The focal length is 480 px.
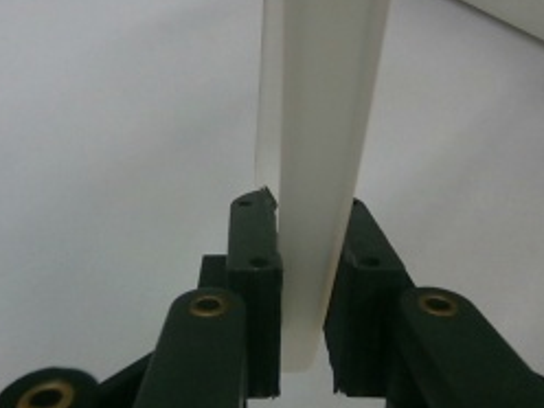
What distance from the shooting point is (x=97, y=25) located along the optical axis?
0.266m

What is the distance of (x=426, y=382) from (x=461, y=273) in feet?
0.487

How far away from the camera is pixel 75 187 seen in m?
0.202

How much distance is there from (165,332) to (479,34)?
0.295m

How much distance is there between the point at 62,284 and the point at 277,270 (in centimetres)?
12.8

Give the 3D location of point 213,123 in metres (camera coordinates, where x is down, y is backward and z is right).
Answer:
(-0.039, -0.232, -0.029)

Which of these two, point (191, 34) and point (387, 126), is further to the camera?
point (191, 34)

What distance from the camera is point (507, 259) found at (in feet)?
0.670

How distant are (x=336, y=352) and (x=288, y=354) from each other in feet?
0.043

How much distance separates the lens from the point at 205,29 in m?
0.273

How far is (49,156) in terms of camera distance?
0.210 meters

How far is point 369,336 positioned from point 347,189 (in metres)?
0.026

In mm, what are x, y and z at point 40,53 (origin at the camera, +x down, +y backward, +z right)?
(-81, -248, -125)

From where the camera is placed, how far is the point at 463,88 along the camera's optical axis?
0.868ft

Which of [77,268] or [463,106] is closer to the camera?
[77,268]

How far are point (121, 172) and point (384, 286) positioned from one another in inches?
6.25

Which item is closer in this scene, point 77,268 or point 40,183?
point 77,268

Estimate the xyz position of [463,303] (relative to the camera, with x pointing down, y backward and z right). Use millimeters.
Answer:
(15, -74, 29)

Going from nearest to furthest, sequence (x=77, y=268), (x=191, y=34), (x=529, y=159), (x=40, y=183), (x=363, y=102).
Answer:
(x=363, y=102), (x=77, y=268), (x=40, y=183), (x=529, y=159), (x=191, y=34)

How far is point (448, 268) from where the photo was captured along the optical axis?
0.199 metres

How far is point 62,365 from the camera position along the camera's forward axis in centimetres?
16.0

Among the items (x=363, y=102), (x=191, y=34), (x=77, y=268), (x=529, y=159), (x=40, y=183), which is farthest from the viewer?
(x=191, y=34)

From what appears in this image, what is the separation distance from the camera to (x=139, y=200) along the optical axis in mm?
202
